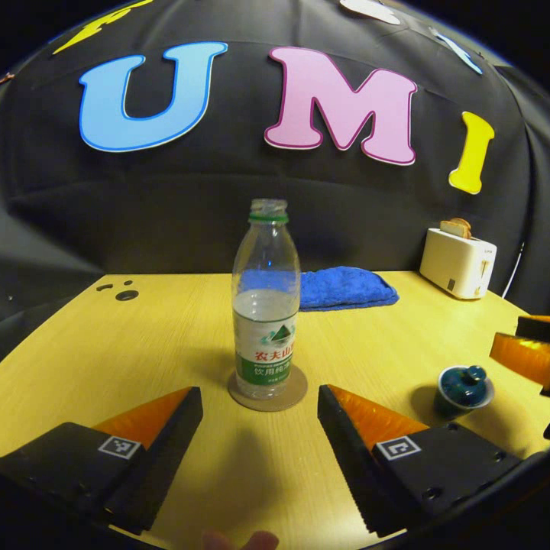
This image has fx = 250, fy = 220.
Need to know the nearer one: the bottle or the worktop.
The bottle
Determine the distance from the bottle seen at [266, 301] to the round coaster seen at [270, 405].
5.6 in
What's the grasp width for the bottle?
2.1 in
